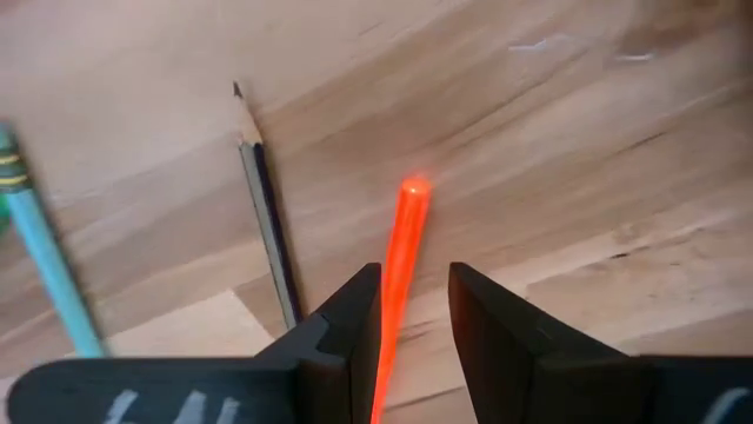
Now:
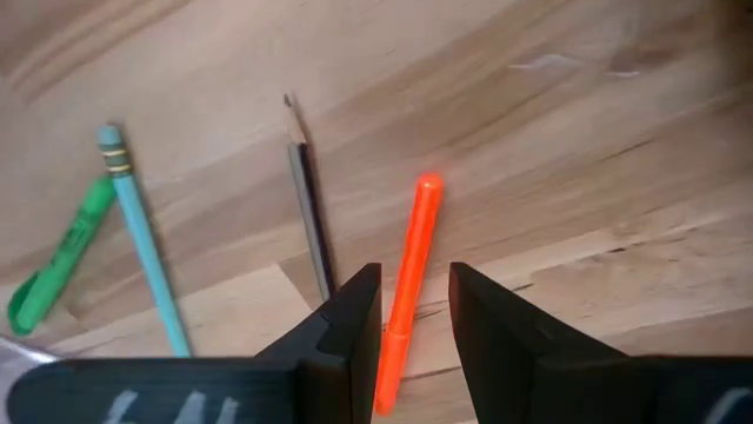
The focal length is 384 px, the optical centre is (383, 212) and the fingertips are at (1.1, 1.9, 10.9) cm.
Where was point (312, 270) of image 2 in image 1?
[274, 294]
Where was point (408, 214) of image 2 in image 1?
[389, 226]
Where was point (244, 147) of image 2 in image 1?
[182, 151]
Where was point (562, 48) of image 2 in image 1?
[569, 27]
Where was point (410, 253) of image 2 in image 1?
[393, 268]
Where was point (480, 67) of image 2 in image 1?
[475, 49]
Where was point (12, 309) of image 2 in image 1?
out of view
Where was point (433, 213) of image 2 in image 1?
[419, 222]
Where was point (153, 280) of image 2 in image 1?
[69, 319]
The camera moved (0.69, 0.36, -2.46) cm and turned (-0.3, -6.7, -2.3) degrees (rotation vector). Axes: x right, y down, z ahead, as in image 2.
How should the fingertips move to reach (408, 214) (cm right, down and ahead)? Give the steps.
Match in image 1: (389, 226)
Lens distortion: small
Corrected for the turn = (389, 226) rotated by (0.3, 6.7, 2.3) degrees = (434, 225)
Parallax in x = 434 - 408 = 26 px
Pixels from centre = 434 - 383 = 51 px
Depth = (focal length * move right - pixels from centre * move ahead) / parallax = (384 * 0.69 - 51 * (-2.46)) / 26 = (264.96 - (-125.46)) / 26 = 390.42 / 26 = 15.0 cm
Right of the camera = (x - centre x) * depth / focal length = (408 - 383) * 15.0 / 384 = 1.0 cm
Down from the camera = (y - centre y) * depth / focal length = (214 - 212) * 15.0 / 384 = 0.1 cm
From the fingertips = (right, down, depth) - fingertips = (1.0, 0.1, 15.0) - (1.1, 1.9, 10.9) = (-0.1, -1.8, 4.1) cm
Is that point where the fingertips would close? no
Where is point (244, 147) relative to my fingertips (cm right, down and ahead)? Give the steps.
Match in image 1: (182, 151)
Lens distortion: small
Corrected for the turn = (182, 151) rotated by (0.3, 6.7, 2.3) degrees = (238, 145)
Parallax in x = 238 - 244 = -6 px, too small to triangulate
Depth by eye: about 15.1 cm
Right of the camera = (x - centre x) * depth / focal length = (244 - 383) * 15.1 / 384 = -5.5 cm
Down from the camera = (y - centre y) * depth / focal length = (147 - 212) * 15.1 / 384 = -2.6 cm
From the fingertips = (right, down, depth) - fingertips = (-5.5, -2.6, 15.1) - (1.1, 1.9, 10.9) = (-6.6, -4.5, 4.2) cm
Is that point where the fingertips would close? no
